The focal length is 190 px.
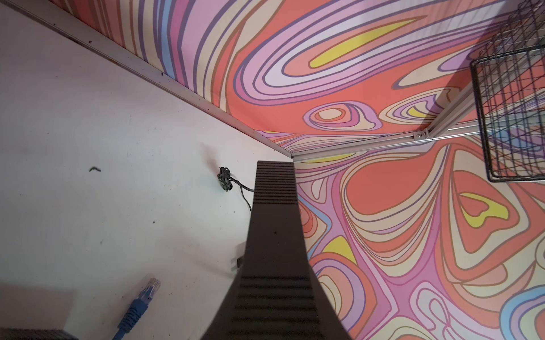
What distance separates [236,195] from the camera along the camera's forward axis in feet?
1.22

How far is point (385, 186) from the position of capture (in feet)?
2.12

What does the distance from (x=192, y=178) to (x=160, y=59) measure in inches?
6.19

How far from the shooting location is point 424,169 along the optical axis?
60.9 centimetres

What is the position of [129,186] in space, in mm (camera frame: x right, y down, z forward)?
(-153, 20, 200)

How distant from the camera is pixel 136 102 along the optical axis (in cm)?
21.7

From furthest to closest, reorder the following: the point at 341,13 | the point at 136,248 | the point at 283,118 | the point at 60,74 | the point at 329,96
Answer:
the point at 283,118 → the point at 329,96 → the point at 341,13 → the point at 136,248 → the point at 60,74

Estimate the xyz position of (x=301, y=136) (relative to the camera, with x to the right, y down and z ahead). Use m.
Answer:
(0.084, -0.090, 0.600)

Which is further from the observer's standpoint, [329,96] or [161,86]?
[329,96]

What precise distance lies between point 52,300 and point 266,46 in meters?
0.31

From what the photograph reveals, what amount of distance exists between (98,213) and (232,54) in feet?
0.76

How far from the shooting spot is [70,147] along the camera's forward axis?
163 mm

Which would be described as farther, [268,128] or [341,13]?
[268,128]

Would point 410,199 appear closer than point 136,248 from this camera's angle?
No

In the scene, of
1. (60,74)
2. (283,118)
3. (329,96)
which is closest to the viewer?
(60,74)

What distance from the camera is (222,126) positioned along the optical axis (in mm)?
356

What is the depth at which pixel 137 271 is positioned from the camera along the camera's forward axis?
7.74 inches

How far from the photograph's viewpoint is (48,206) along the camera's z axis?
14.7 cm

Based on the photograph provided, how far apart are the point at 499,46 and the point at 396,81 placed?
0.436 feet

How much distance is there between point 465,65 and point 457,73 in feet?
0.07

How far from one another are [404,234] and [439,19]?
1.838ft

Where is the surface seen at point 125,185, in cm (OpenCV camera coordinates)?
(-15.4, 1.8, 19.7)

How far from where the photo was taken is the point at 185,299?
0.24 meters
